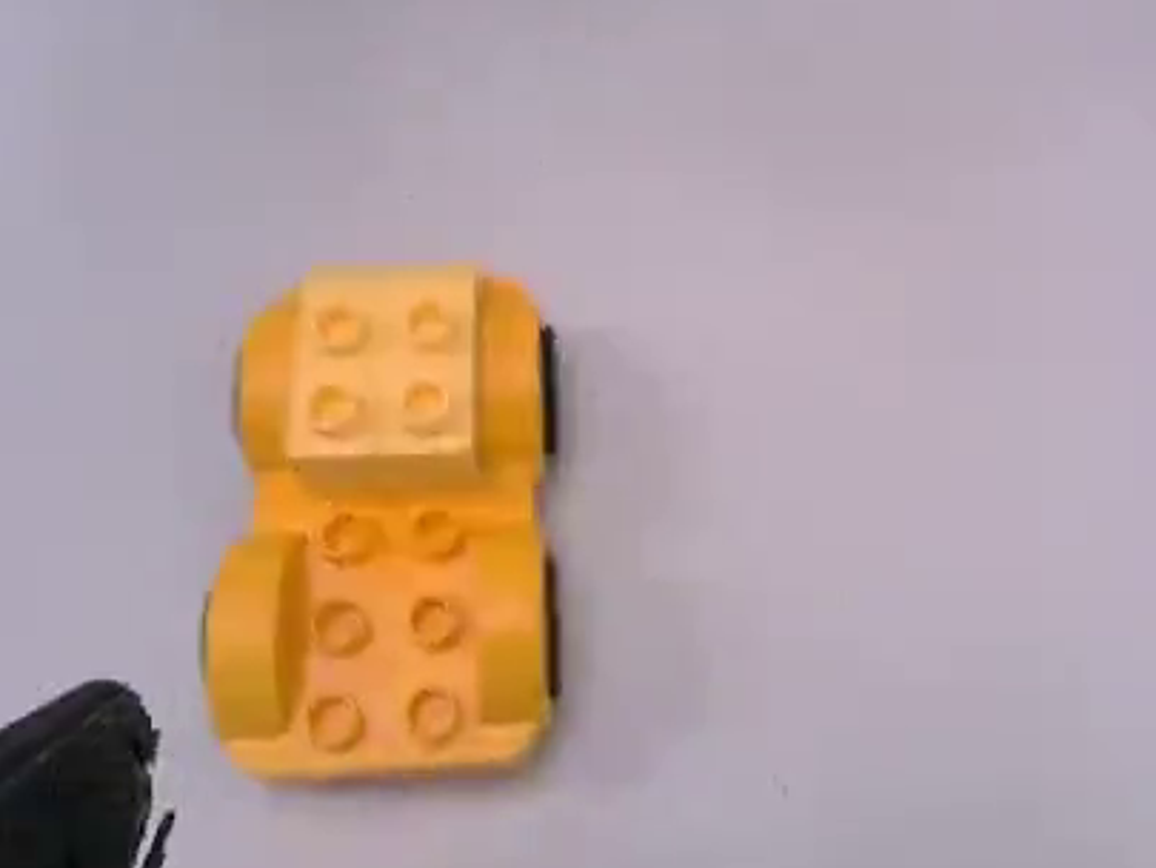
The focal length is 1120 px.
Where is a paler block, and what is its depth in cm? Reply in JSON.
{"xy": [383, 412], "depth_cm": 19.4}
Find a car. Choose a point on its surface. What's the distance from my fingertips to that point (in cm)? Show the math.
Where the fingertips would meet: pixel (688, 740), depth ≈ 9.5 cm
Car: pixel (395, 632), depth ≈ 19.3 cm
Forward = object depth - fingertip depth = 19.3 - 9.5 = 9.8 cm
Right of the fingertips ≈ -5.0 cm
Down from the fingertips ≈ 1.7 cm
Total distance = √(forward² + right² + down²) = √(9.8² + (-5.0)² + 1.7²) = 11.1 cm
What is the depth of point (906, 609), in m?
0.23
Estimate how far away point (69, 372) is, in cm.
23.6
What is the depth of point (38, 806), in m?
0.08
